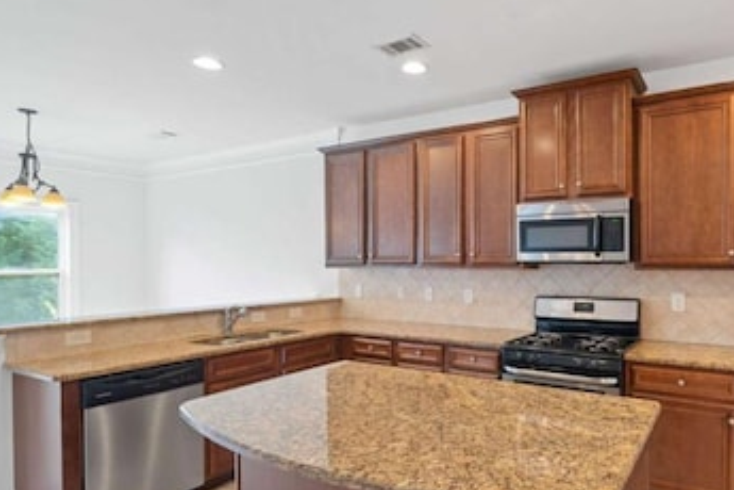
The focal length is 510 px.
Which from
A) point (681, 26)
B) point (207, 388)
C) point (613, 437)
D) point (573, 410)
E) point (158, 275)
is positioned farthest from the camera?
point (158, 275)

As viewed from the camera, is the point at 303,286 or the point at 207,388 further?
the point at 303,286

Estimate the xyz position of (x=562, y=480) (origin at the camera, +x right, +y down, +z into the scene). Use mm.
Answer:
(457, 548, 1081)

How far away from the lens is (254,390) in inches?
84.5

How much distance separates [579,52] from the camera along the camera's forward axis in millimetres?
2953

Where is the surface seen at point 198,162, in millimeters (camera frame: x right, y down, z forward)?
(-1810, -910, 6665)

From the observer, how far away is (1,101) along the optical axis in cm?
476

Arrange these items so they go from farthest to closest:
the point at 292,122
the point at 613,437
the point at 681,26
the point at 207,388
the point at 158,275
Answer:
the point at 158,275
the point at 292,122
the point at 207,388
the point at 681,26
the point at 613,437

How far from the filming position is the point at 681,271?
296cm

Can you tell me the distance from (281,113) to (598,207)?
2.84 meters

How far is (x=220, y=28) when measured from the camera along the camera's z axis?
3.11 meters

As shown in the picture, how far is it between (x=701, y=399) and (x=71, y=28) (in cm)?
393

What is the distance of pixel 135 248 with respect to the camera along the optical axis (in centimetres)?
739

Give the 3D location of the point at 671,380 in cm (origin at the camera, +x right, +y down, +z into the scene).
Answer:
(169, 75, 249)

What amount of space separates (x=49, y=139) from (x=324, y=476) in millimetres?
5841

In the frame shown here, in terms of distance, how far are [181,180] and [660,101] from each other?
561 centimetres

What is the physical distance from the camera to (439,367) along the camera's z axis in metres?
3.55

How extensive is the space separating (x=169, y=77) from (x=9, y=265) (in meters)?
3.87

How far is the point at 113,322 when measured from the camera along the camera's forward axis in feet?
11.9

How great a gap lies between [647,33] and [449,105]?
5.77 ft

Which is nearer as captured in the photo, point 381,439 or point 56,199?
point 381,439

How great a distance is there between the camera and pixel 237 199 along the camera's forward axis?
6194mm

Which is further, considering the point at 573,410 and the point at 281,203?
the point at 281,203
